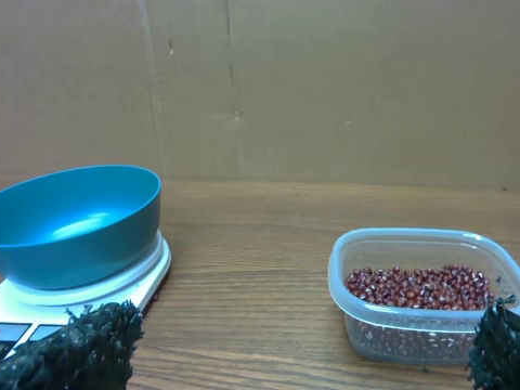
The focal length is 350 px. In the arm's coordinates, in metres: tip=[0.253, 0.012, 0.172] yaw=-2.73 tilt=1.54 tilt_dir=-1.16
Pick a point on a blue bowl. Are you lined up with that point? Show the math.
Blue bowl: pixel (61, 229)
Going straight down, the gripper lands: below the picture
Error right in the picture ≈ -0.284 m
Error up in the picture ≈ 0.266 m
Picture right, in the arm's axes = (cos(yaw), sin(yaw)) = (cos(-2.73), sin(-2.73)) = (-0.916, -0.400)
Picture up, in the arm's axes = (-sin(yaw), cos(yaw)) = (0.400, -0.916)
Move = error right × picture right + error up × picture up = -0.284 × (-0.916, -0.400) + 0.266 × (0.400, -0.916) = (0.367, -0.130) m
Goal = tip + move = (0.253, 0.012) + (0.367, -0.130) = (0.620, -0.118) m
Length of the move = √(0.367² + (-0.130)²) = 0.389 m
Lined up (within 0.02 m)? 0.389 ≥ 0.02, so no
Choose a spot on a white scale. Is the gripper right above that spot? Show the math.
White scale: pixel (17, 314)
Going straight down, the gripper lands: below the picture
Error right in the picture ≈ -0.263 m
Error up in the picture ≈ 0.161 m
Picture right, in the arm's axes = (cos(yaw), sin(yaw)) = (cos(-2.73), sin(-2.73)) = (-0.916, -0.400)
Picture up, in the arm's axes = (-sin(yaw), cos(yaw)) = (0.400, -0.916)
Move = error right × picture right + error up × picture up = -0.263 × (-0.916, -0.400) + 0.161 × (0.400, -0.916) = (0.305, -0.042) m
Goal = tip + move = (0.253, 0.012) + (0.305, -0.042) = (0.558, -0.030) m
Length of the move = √(0.305² + (-0.042)²) = 0.308 m
Lined up (within 0.02 m)? 0.308 ≥ 0.02, so no
